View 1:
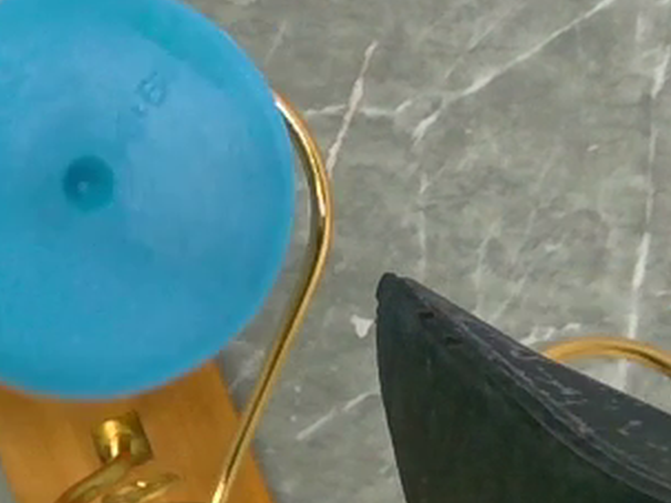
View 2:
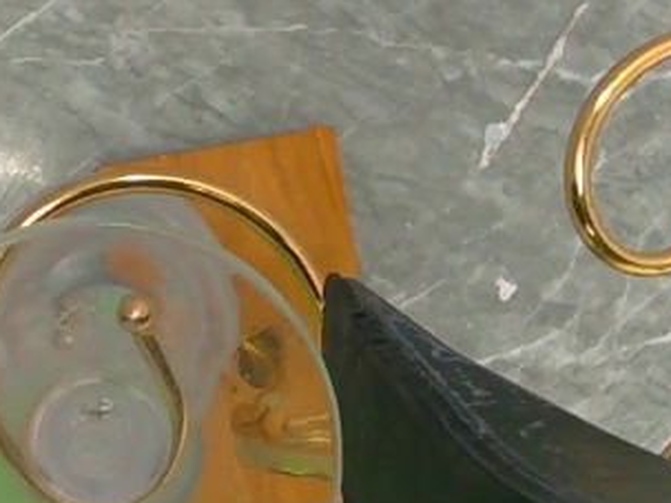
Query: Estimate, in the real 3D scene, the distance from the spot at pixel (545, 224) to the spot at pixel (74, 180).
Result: They're about 25.0 cm apart.
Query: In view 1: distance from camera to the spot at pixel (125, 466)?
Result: The spot at pixel (125, 466) sits about 48.0 cm away.
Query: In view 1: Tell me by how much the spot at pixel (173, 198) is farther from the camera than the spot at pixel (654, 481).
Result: About 8.8 cm.
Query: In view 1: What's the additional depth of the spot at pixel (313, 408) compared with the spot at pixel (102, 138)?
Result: Depth difference is 36.4 cm.
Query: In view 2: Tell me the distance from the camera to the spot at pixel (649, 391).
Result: Roughly 56.2 cm from the viewpoint.
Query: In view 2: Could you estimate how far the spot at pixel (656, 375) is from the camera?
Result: I'd say 56.2 cm.
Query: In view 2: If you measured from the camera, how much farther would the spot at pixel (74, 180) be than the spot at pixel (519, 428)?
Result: 37.3 cm more distance.
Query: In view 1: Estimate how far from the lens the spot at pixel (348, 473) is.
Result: Looks like 53.1 cm.
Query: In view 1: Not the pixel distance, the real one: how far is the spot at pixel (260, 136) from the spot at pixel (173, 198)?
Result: Straight line: 1.9 cm.
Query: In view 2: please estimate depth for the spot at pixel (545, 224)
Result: I'd estimate 53.8 cm.
